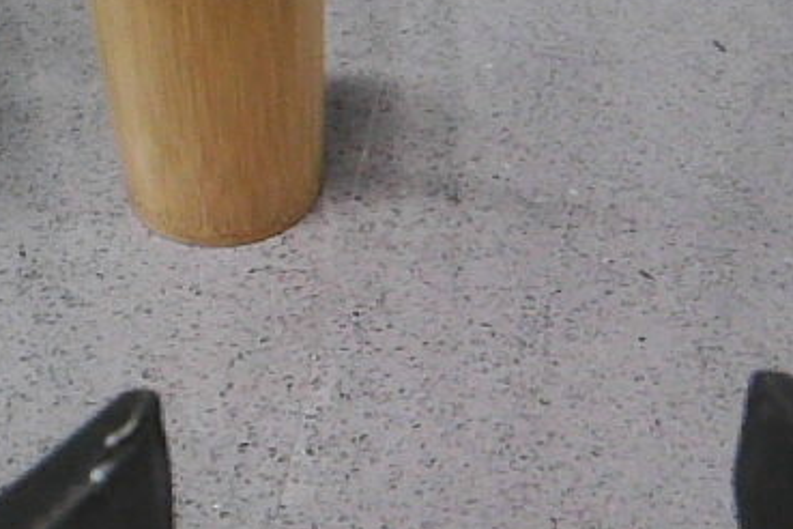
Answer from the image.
Q1. Say the depth of the bamboo holder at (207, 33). Measure in cm.
A1. 34.1 centimeters

Q2. How far do the fingertips need to slide left or right to match up with the bamboo holder? Measure in cm.
A2. 8.3 centimeters to the left

